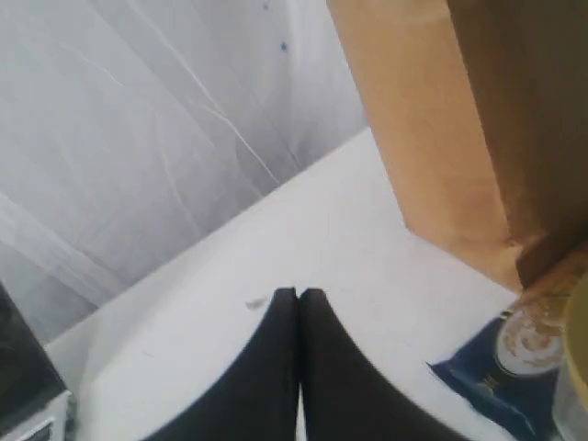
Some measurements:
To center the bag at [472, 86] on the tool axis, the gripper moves 9.8 cm to the right and 4.2 cm up.
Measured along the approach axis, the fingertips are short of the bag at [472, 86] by 15.8 cm.
